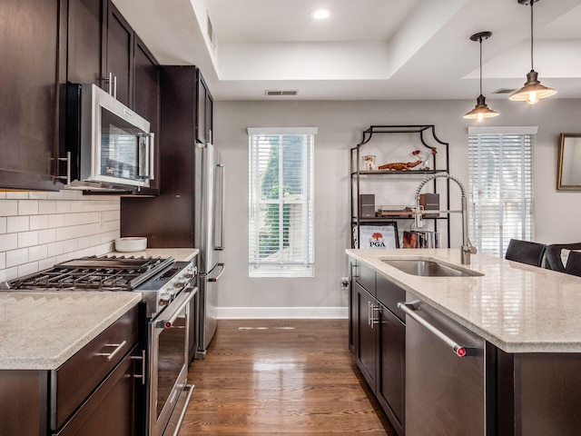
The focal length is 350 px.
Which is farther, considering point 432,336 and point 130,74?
point 130,74

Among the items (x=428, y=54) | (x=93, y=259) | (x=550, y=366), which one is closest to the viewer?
(x=550, y=366)

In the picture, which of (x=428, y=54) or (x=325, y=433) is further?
(x=428, y=54)

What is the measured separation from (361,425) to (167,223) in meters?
2.08

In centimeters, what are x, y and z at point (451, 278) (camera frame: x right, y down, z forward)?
(80, 30, 174)

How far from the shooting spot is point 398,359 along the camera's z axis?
5.78 ft

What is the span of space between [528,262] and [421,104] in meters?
2.22

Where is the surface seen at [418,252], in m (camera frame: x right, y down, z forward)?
(0.99, 0.26, 2.70)

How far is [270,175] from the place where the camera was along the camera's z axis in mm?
3988

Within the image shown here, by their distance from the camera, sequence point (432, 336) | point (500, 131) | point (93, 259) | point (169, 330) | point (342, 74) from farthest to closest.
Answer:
point (500, 131) → point (342, 74) → point (93, 259) → point (169, 330) → point (432, 336)

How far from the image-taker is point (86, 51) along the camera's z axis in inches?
65.5

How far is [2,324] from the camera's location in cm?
109

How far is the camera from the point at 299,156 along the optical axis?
13.1ft

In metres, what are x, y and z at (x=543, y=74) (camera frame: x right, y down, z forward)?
(2.42, -1.38, 3.33)

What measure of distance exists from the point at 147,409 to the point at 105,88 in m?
1.60

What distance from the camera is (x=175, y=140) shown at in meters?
2.93

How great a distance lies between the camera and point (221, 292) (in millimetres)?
3980

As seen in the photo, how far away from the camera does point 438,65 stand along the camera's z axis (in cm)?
301

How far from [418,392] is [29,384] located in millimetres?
1416

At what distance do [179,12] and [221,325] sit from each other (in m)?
2.89

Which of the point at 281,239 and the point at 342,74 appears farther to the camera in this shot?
the point at 281,239

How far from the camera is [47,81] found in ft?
4.41

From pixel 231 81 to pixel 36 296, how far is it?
2556mm
